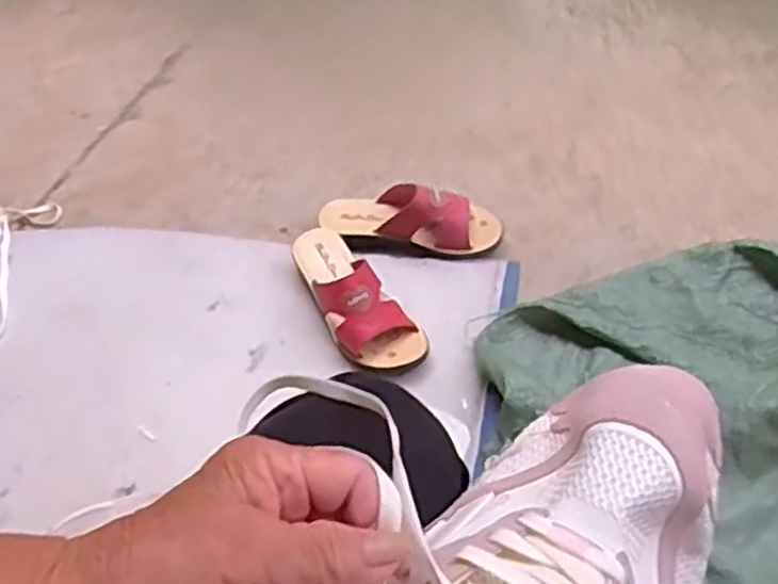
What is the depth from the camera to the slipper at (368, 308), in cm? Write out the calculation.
Edge pixels: (297, 237), (403, 368)
True span across the line of sight: about 19.7 cm
Span in the image = sqrt((403 - 297)^2 + (368 - 237)^2) = 169 px
Focal length: about 800 px
Depth = focal length * true span / span in the image = 800 * 19.7 / 169 = 93.3 cm
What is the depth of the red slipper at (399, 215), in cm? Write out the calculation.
Edge pixels: (325, 204), (502, 238)
True span across the line of sight: about 22.4 cm
Span in the image = sqrt((502 - 325)^2 + (238 - 204)^2) = 180 px
Depth = focal length * true span / span in the image = 800 * 22.4 / 180 = 99.6 cm
